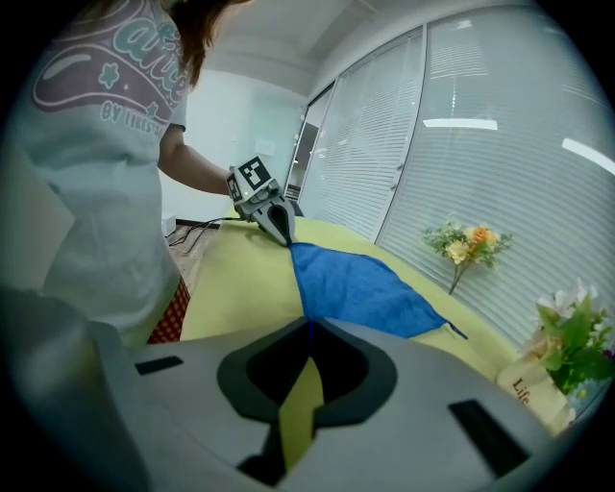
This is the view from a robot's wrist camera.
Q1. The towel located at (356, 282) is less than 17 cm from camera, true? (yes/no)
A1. No

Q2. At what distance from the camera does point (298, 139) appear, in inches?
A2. 78.5 in

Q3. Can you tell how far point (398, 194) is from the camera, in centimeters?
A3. 55.5 cm

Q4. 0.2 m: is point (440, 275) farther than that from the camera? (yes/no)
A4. Yes

